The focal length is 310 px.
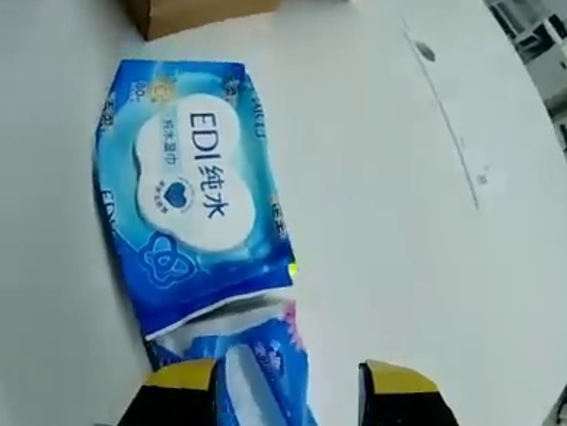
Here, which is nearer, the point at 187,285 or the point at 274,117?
the point at 187,285

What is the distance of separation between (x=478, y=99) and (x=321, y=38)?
0.306m

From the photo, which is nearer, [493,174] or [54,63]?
[54,63]

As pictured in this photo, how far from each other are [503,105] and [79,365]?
2.363 ft

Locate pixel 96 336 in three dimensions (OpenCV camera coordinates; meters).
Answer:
(-0.126, 0.082, 0.169)

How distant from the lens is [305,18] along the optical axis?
1.030ft

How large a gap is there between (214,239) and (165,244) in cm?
3.0

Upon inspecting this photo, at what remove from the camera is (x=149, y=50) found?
0.234 meters

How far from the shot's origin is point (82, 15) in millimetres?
216

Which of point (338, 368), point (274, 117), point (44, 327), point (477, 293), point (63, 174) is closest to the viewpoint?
point (44, 327)

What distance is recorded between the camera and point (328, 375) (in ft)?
0.722

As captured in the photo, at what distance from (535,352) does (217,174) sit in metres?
0.542

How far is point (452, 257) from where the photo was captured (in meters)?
0.302

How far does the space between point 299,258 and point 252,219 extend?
6.2 centimetres

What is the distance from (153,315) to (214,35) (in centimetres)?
25.5

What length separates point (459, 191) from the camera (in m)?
0.333

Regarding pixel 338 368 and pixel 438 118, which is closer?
pixel 338 368

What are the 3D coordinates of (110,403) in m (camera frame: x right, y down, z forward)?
(-0.120, 0.130, 0.158)

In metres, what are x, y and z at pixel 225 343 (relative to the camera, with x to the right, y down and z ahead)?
(-0.031, 0.069, 0.152)

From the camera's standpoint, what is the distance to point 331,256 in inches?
9.76

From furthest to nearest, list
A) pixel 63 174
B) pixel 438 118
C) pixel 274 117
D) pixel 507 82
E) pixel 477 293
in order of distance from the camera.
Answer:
pixel 507 82 > pixel 438 118 > pixel 477 293 > pixel 274 117 > pixel 63 174

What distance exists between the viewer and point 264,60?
0.275 meters

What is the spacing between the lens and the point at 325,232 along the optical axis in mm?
251
